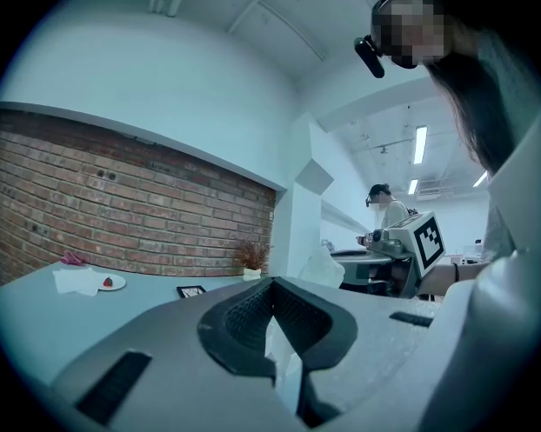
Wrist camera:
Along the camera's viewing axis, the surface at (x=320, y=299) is 6 centimetres out.
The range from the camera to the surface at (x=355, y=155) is 257 centimetres.
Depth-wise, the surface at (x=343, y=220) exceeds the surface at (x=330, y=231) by 27 centimetres.
